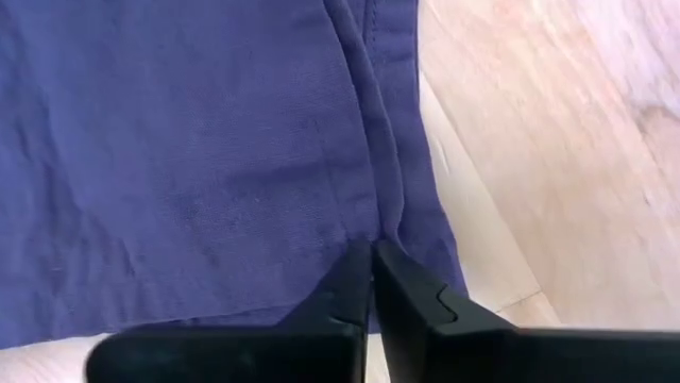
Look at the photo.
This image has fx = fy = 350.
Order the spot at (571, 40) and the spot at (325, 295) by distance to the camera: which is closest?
The spot at (325, 295).
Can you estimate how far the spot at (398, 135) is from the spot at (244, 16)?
~2.5 inches.
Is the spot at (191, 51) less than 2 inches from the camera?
No.
